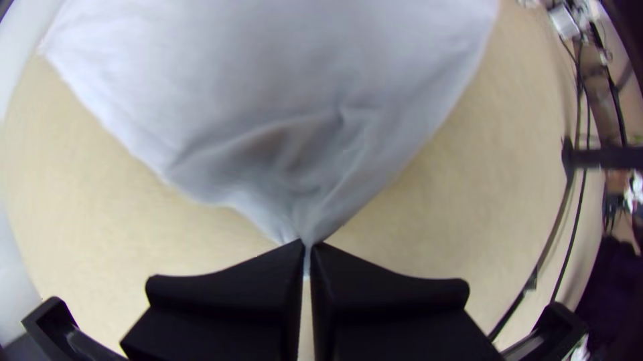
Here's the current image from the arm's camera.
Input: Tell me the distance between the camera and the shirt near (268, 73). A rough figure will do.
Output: 0.12m
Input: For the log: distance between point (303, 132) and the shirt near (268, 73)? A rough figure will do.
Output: 0.04m
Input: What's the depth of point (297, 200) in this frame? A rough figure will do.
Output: 0.12m
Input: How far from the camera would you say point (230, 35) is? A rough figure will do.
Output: 0.12m
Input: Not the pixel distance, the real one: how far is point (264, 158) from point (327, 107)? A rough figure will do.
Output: 0.04m
